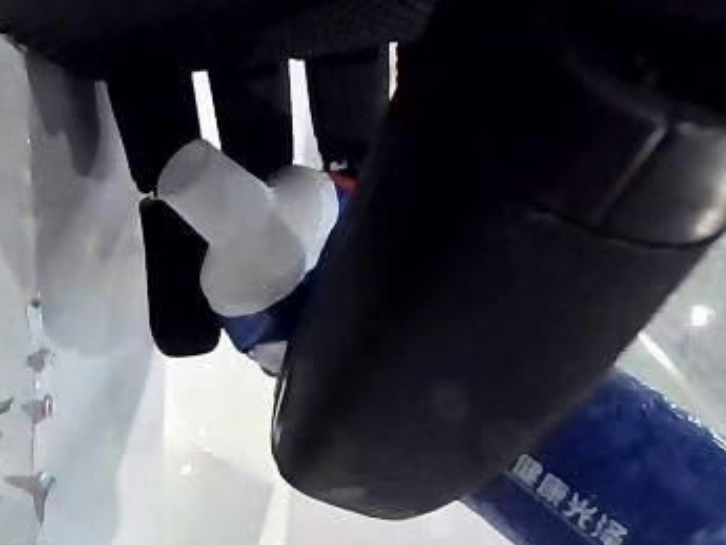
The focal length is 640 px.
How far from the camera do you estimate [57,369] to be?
0.126 m

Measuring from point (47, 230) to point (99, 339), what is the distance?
1.45 inches

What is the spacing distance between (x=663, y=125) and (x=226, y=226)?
72 millimetres

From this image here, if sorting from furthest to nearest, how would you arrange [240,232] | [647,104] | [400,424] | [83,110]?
[83,110], [240,232], [400,424], [647,104]

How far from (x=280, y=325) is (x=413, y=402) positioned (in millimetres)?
41

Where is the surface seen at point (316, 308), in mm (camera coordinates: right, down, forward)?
(-5, 4, 65)

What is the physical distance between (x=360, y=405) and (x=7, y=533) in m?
0.112

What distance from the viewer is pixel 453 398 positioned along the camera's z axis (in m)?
0.058

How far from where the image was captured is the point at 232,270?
98mm

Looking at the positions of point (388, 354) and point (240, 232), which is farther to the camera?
point (240, 232)

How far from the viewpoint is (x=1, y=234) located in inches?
4.44

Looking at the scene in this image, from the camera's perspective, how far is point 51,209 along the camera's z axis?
116 mm

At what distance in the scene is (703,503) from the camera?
0.081 metres

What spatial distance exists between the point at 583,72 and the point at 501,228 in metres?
0.012

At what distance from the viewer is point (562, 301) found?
0.049 metres

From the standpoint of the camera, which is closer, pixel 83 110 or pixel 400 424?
pixel 400 424

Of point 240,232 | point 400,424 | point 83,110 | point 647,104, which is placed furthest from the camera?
point 83,110

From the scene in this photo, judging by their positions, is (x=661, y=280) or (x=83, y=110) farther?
(x=83, y=110)

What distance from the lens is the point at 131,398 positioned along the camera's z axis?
0.168m

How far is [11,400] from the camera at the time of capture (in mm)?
122

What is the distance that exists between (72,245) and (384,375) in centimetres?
9.2

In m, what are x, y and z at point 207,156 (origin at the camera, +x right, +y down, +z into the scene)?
(-0.026, -0.020, 0.106)

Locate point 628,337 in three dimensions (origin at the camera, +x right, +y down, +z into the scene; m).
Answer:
(0.022, 0.005, 0.055)
